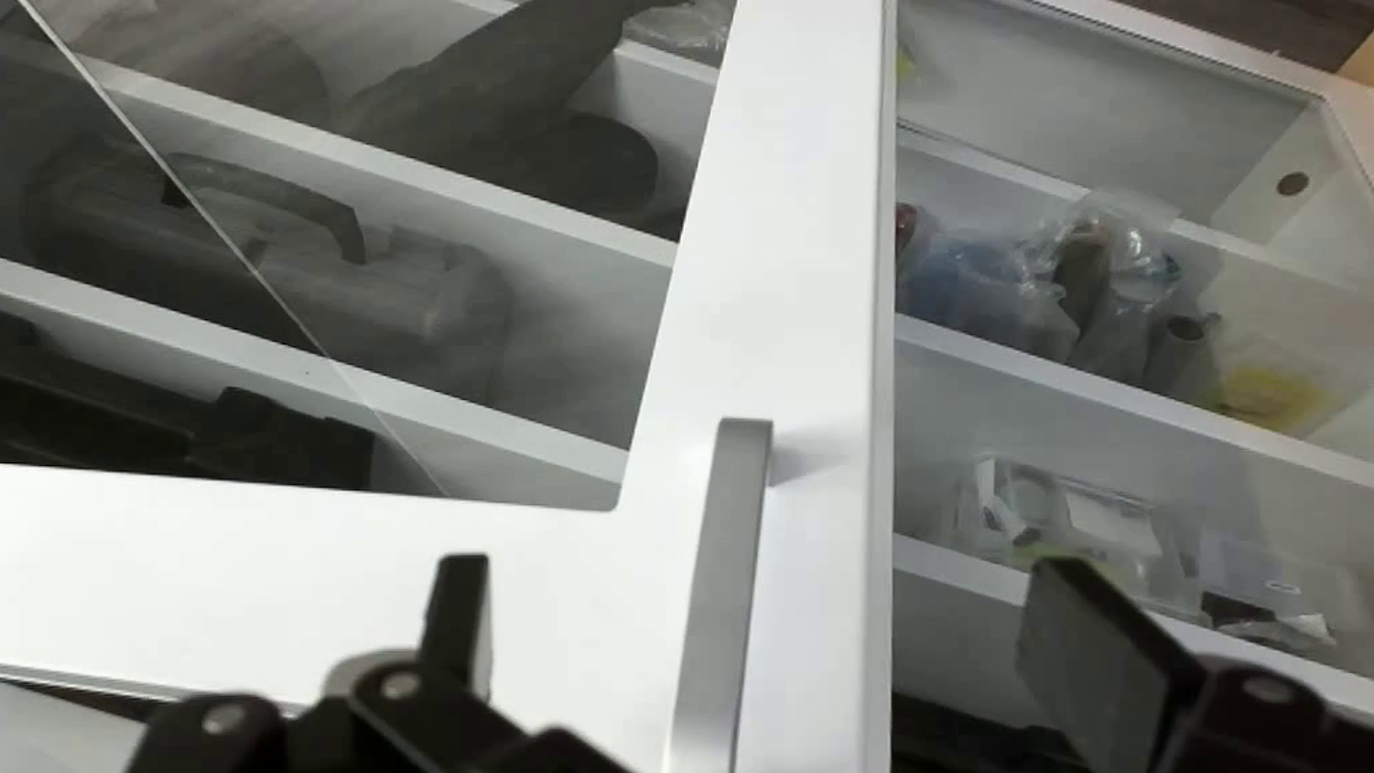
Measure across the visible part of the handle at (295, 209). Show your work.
Physical span: about 14.7 cm
Edge pixels: (178, 154), (365, 242)
Span in the image = sqrt((365 - 178)^2 + (242 - 154)^2) = 207 px
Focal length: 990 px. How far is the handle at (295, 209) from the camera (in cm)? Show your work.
Distance from the camera = focal length * physical span / span in the image = 990 * 14.7 / 207 = 70.3 cm
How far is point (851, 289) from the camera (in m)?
0.30
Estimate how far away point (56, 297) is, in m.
0.57
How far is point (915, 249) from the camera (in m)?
0.91
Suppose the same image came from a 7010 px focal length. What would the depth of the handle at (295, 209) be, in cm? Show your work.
Distance from the camera = focal length * physical span / span in the image = 7010 * 14.7 / 207 = 497.8 cm
